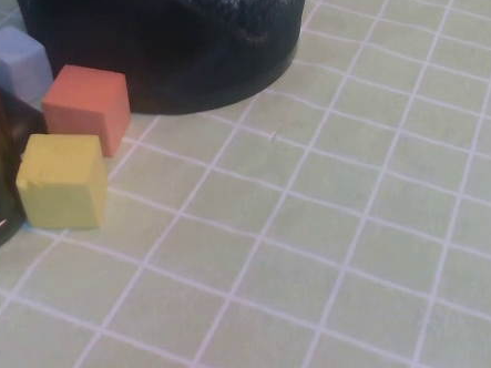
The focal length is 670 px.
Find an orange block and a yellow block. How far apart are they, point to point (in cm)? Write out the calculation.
Orange block: at (84, 103), depth ~ 38.1 cm
Yellow block: at (62, 181), depth ~ 34.2 cm
Difference across the image ~ 4.5 cm
Depth difference = 38.1 - 34.2 = 3.9 cm
Distance = sqrt(difference across the image**2 + depth difference**2) = sqrt(4.5**2 + 3.9**2) = 6.0 cm
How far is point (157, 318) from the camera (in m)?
0.335
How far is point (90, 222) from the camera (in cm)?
36.3
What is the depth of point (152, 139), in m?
0.421
